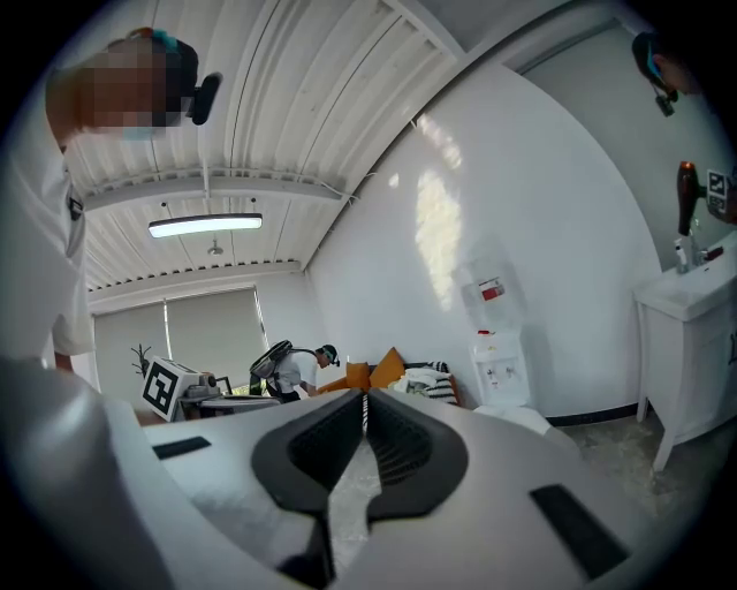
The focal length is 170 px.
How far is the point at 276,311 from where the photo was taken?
2998 millimetres

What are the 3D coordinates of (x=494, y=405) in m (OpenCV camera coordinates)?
(0.741, 0.595, 0.787)

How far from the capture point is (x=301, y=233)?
2600mm

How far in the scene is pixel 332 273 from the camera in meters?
2.73

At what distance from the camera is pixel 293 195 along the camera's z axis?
5.312 feet

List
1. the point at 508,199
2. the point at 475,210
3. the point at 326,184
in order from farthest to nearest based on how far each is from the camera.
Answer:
the point at 326,184 → the point at 475,210 → the point at 508,199

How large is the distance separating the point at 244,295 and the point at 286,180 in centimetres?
226.0

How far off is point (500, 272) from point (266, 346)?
10.897 feet

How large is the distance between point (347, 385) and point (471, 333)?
6.071 feet

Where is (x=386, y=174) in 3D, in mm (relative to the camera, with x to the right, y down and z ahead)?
(204, -1329, 1565)

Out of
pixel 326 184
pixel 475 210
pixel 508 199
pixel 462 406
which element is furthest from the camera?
pixel 326 184

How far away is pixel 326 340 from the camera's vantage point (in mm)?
3260

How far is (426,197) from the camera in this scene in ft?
4.24

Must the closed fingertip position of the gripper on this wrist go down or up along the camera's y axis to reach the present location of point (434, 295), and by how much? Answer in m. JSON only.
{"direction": "up", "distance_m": 0.109}

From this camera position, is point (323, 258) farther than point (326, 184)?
Yes

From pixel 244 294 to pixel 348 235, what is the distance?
7.423 ft

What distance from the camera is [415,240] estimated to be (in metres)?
1.47

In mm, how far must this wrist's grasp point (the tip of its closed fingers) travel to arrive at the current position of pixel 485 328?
1054

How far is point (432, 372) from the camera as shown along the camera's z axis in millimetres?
1254

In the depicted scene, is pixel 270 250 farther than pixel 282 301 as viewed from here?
No

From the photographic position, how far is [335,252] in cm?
256.7

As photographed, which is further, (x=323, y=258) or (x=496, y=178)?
(x=323, y=258)

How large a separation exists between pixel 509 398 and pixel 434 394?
0.50 meters

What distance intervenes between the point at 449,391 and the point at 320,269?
8.890ft

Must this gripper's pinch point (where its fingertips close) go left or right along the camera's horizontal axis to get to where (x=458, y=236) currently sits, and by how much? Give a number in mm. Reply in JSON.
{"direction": "right", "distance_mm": 689}

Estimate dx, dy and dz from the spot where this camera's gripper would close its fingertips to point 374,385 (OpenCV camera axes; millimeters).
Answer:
(95, 847, 1672)

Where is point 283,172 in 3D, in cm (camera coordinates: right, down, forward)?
(-86.2, -135.5, 146.2)
